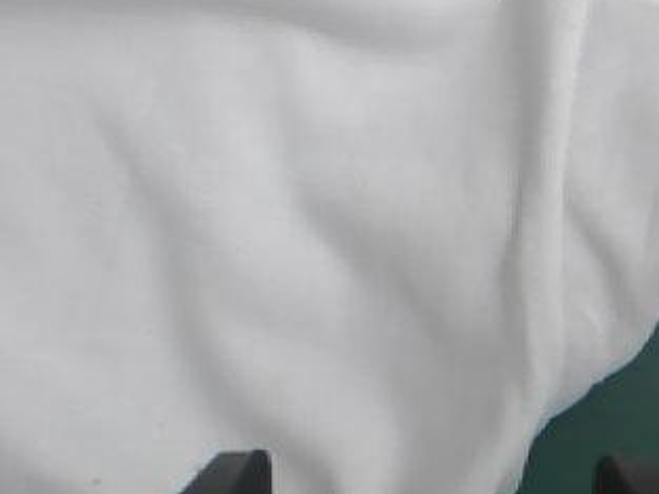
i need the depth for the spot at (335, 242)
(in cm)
It's about 28.0 cm away.
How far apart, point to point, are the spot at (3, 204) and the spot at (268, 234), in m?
Close to 0.071 m.
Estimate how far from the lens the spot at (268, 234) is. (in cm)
It's about 28.2 cm away.
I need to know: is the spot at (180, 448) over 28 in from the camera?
No.
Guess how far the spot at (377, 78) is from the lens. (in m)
About 0.277 m from the camera.
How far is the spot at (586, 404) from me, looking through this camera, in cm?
It's 27.5 cm away.
